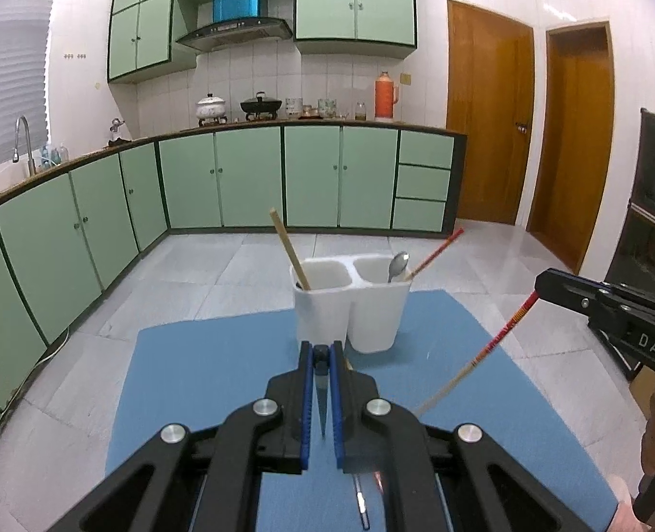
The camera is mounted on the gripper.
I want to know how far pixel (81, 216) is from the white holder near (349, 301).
I get 148.5 cm.
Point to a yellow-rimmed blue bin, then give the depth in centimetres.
I can't see the yellow-rimmed blue bin here.
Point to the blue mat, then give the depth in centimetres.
(203, 373), 36.5 cm
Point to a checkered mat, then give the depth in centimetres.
I can't spot any checkered mat.
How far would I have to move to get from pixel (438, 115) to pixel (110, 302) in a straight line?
Best guess: 265.8 cm.
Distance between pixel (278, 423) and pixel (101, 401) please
About 115.7 cm apart.
